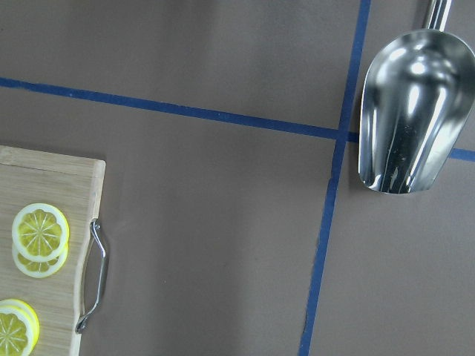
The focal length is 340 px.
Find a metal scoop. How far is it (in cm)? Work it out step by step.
Pixel: (419, 81)
Opposite edges: (412, 191), (422, 29)
Size in the image = sqrt((422 - 412)^2 + (191 - 29)^2) = 162 px
Physical size ≈ 14.4 cm
Depth = focal length * physical size / size in the image = 340 * 14.4 / 162 = 30.2 cm
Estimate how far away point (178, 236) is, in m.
0.356
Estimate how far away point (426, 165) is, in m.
0.315
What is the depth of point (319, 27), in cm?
34.8
